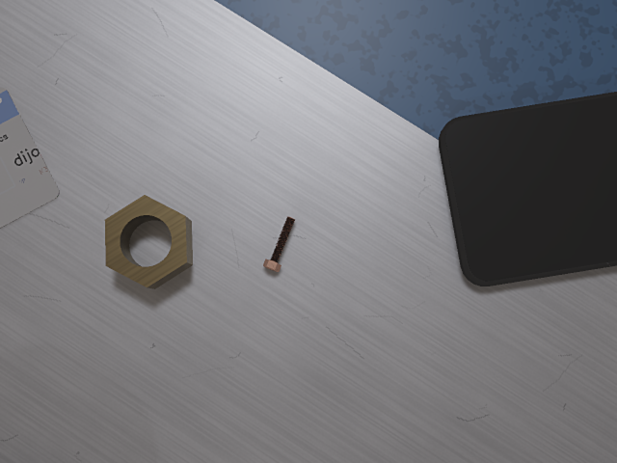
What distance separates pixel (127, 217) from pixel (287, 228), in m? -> 0.064
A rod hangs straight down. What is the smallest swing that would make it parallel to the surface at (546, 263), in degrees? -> 90
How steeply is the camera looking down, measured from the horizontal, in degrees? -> 84
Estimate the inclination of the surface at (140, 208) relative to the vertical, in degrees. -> 90
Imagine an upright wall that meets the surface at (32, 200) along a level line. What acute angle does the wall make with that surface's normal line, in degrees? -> 0
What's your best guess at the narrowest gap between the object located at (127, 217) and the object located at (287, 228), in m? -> 0.029
